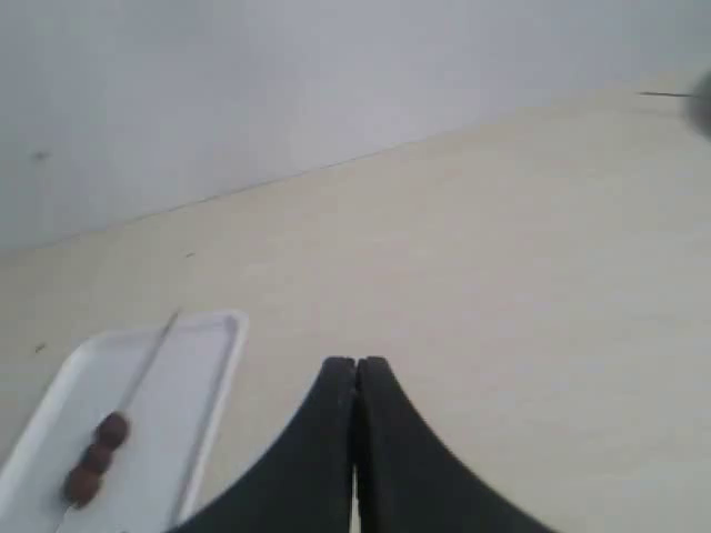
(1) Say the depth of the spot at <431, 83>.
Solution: 64.7 cm.
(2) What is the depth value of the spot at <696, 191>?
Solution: 49.0 cm.
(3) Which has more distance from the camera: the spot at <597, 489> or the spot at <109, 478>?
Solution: The spot at <109, 478>.
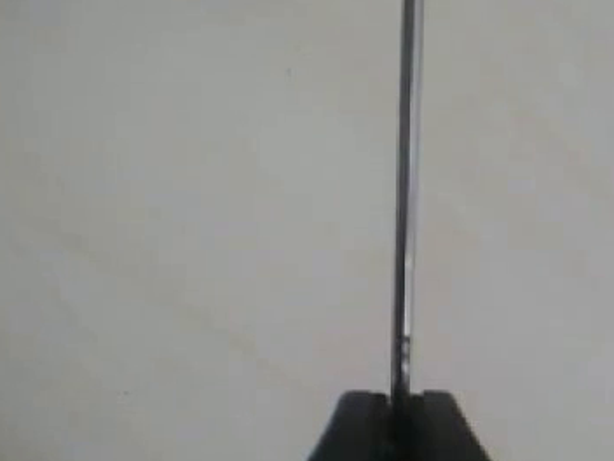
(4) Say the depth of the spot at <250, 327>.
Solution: 24.7 cm.
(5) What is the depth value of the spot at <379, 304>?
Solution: 24.2 cm.
